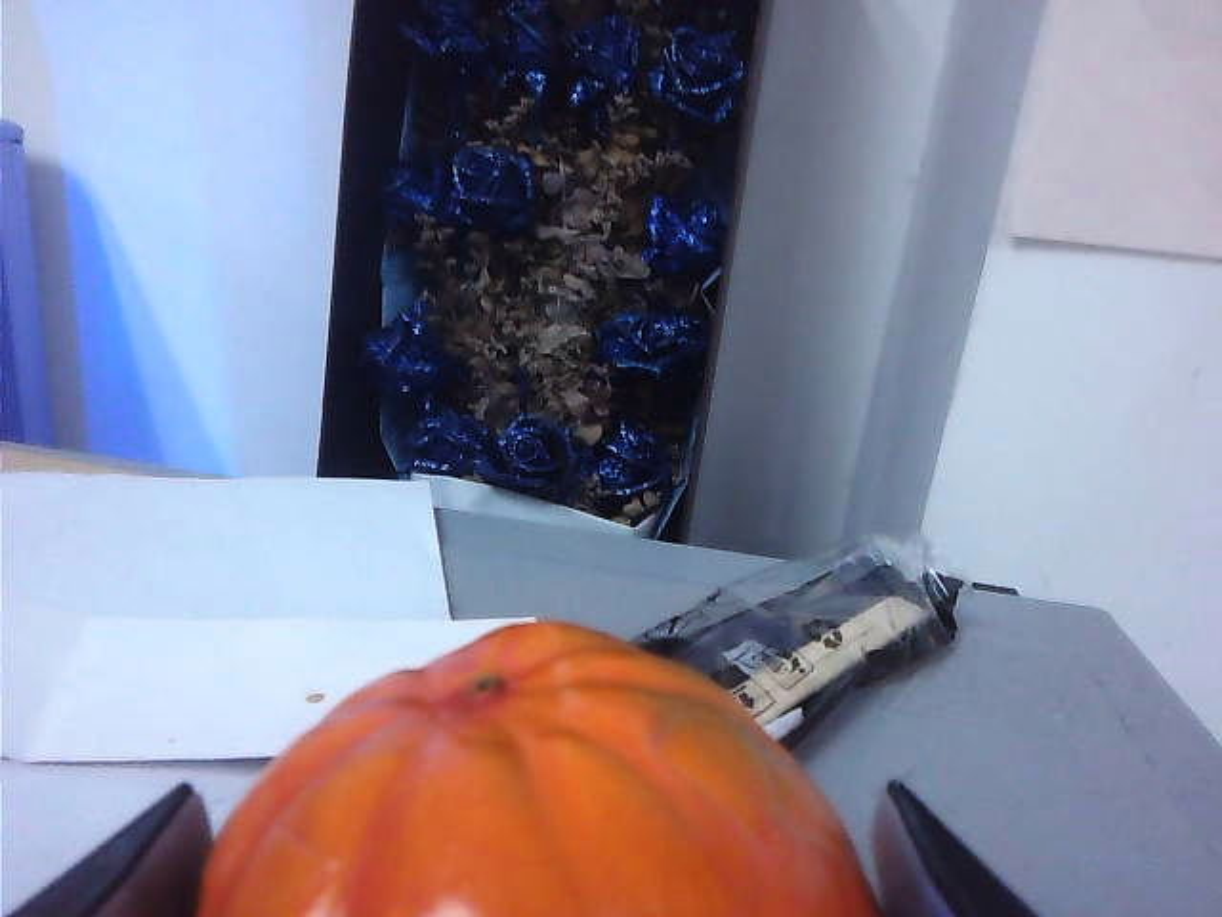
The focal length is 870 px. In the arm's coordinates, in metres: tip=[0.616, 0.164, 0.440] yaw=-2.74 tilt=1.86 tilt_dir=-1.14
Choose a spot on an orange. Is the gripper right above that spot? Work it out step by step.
Orange: pixel (537, 784)
Where the gripper would land: (540, 793)
Error right in the picture ≈ 0.000 m
Error up in the picture ≈ -0.015 m
Picture right, in the arm's axes = (cos(yaw), sin(yaw)) = (cos(-2.74), sin(-2.74)) = (-0.920, -0.391)
Picture up, in the arm's axes = (-sin(yaw), cos(yaw)) = (0.391, -0.920)
Move = error right × picture right + error up × picture up = 0.000 × (-0.920, -0.391) + (-0.015) × (0.391, -0.920) = (-0.006, 0.014) m
Goal = tip + move = (0.616, 0.164) + (-0.006, 0.014) = (0.610, 0.178) m
Length of the move = √((-0.006)² + 0.014²) = 0.015 m
Lined up (within 0.02 m)? 0.015 < 0.02, so yes
